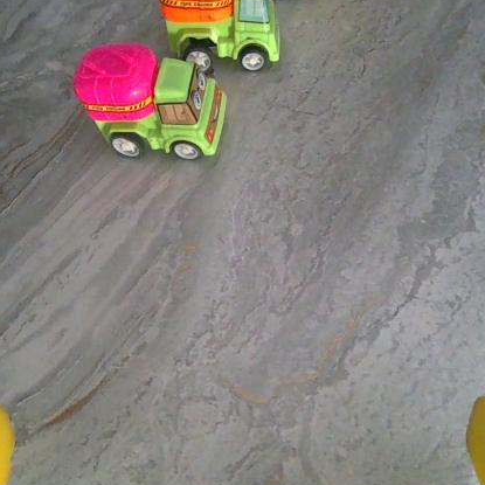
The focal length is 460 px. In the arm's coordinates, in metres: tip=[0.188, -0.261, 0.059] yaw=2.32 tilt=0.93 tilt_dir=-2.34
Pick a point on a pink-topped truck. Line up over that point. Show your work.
Pink-topped truck: pixel (151, 102)
Spot straight below the gripper: (246, 447)
Gap right in the image ≈ -0.030 m
Gap up in the image ≈ 0.109 m
Image right, in the arm's axes = (cos(yaw), sin(yaw)) = (cos(2.32), sin(2.32)) = (-0.681, 0.732)
Image up, in the arm's axes = (-sin(yaw), cos(yaw)) = (-0.732, -0.681)
Move = gap right × image right + gap up × image up = -0.030 × (-0.681, 0.732) + 0.109 × (-0.732, -0.681) = (-0.059, -0.096) m
Goal = tip + move = (0.188, -0.261) + (-0.059, -0.096) = (0.129, -0.357) m
Length of the move = √((-0.059)² + (-0.096)²) = 0.113 m
Lined up to begin with (within 0.02 m)? 0.113 ≥ 0.02, so no
